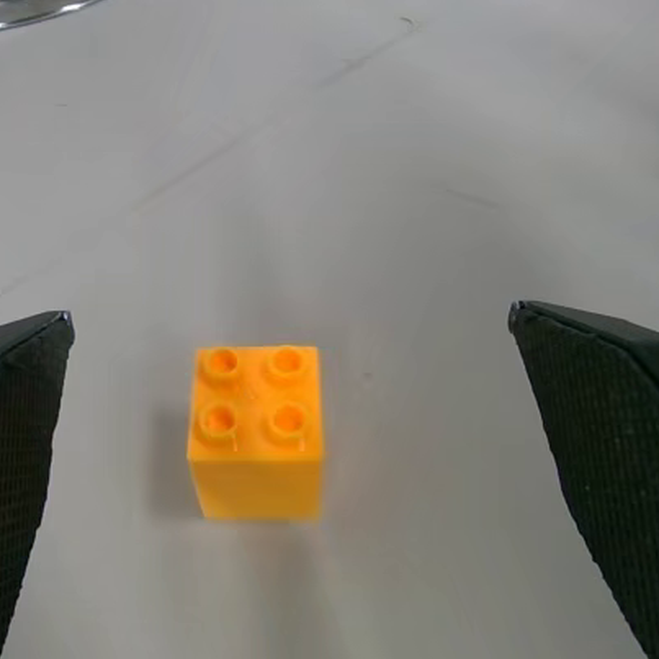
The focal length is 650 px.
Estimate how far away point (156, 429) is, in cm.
18.8
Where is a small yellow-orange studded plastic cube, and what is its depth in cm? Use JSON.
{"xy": [257, 429], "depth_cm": 14.7}
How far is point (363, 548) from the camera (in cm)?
16.6
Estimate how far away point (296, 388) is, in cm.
15.3
